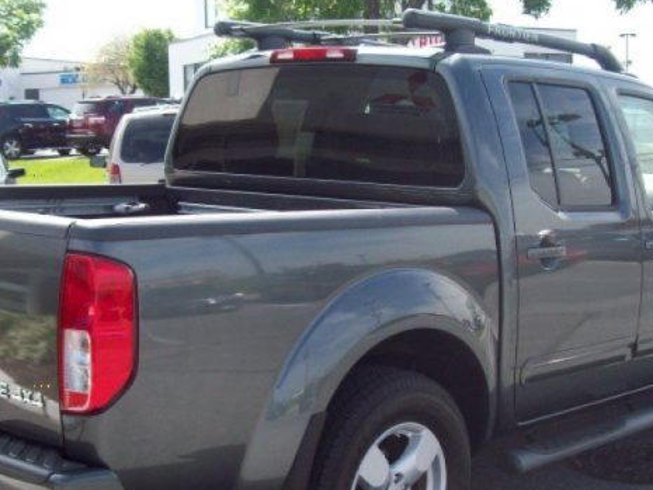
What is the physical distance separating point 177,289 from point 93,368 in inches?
12.8

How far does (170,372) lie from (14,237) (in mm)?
599

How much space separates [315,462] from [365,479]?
0.23 m

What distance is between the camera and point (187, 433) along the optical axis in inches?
122

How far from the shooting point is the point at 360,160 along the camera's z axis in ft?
14.9

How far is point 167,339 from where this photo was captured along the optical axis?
9.91ft

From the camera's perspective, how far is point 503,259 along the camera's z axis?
4087 mm

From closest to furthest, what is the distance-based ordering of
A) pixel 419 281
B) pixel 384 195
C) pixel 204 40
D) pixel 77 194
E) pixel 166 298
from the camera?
pixel 166 298
pixel 419 281
pixel 384 195
pixel 77 194
pixel 204 40

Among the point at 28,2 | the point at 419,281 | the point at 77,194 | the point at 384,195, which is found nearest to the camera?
the point at 419,281

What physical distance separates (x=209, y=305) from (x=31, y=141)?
3508 centimetres

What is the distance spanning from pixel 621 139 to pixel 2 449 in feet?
10.2

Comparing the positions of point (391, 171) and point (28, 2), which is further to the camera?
point (28, 2)

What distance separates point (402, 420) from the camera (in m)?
3.70

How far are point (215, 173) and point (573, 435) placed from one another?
2.06 metres

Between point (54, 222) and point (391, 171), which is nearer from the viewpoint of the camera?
point (54, 222)

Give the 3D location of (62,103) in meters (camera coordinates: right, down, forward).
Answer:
(-18.32, -9.81, 74.72)

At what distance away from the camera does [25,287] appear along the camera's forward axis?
119 inches

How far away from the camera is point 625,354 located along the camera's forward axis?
4.77 m

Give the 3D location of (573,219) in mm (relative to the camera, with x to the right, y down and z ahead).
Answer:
(1019, -103, 4438)

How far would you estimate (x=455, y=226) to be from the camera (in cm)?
392

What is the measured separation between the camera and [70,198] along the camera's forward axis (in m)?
5.32

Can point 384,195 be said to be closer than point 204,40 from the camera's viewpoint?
Yes

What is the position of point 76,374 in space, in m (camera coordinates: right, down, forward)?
(-0.69, 0.36, 2.94)
